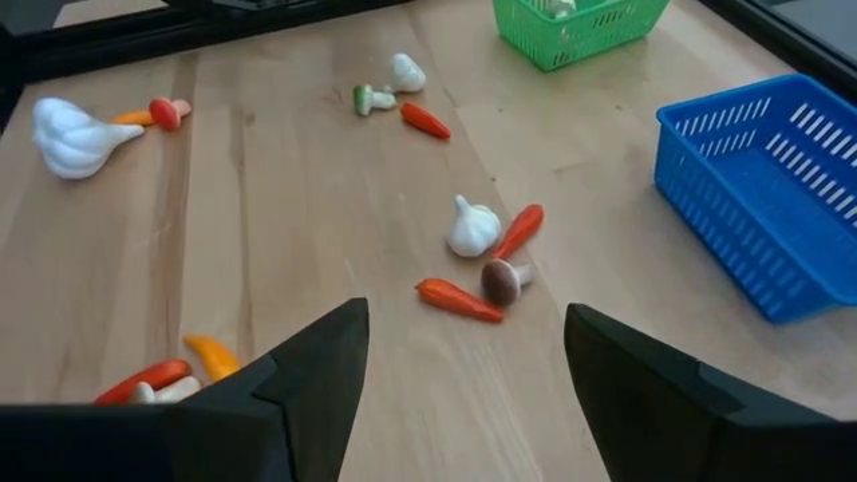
width (the garlic bulb) (cm) ... 3.2
line length the garlic bulb at pixel (472, 228) to the mushroom at pixel (502, 279) (cm) ... 4.0
